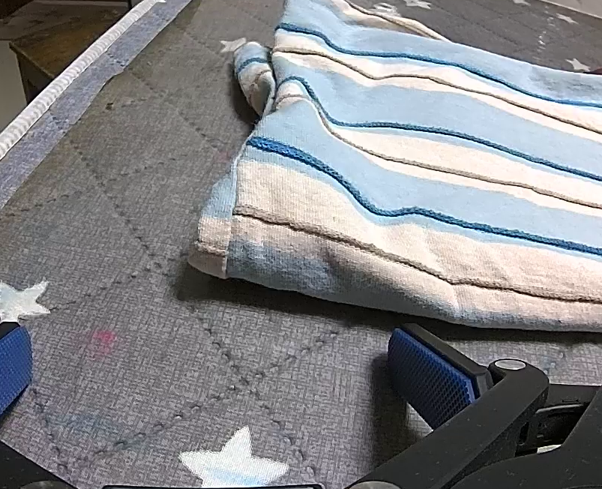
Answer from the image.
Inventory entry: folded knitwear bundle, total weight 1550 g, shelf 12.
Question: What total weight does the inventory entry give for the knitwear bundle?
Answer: The entry gives a total weight of 1550 g.

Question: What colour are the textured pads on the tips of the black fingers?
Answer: blue

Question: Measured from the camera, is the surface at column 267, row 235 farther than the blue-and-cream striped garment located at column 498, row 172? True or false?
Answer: false

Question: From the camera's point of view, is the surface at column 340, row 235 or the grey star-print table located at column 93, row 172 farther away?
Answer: grey star-print table located at column 93, row 172

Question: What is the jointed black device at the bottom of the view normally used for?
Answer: gripping and picking up objects

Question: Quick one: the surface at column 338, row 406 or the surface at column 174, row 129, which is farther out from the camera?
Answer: surface at column 174, row 129

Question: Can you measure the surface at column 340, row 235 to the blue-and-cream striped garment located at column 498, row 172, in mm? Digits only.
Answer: 94

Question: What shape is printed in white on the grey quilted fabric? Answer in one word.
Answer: stars

